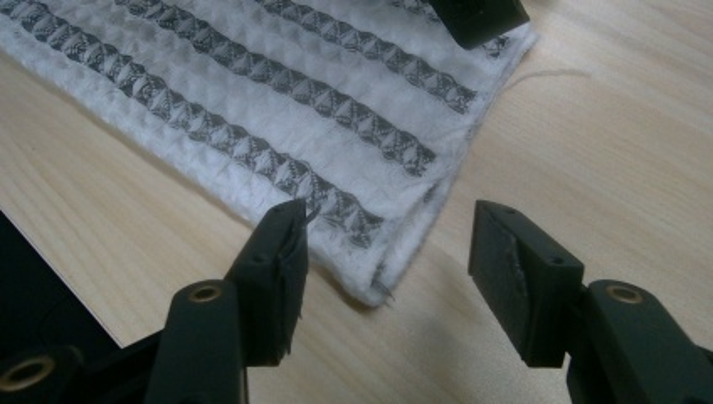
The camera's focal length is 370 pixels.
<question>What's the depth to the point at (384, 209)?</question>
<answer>5.0 inches</answer>
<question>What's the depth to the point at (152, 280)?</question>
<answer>4.8 inches</answer>
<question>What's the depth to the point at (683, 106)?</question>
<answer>5.9 inches</answer>
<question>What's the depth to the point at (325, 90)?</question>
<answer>5.9 inches</answer>
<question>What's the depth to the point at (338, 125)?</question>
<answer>5.6 inches</answer>
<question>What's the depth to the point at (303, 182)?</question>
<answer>5.2 inches</answer>
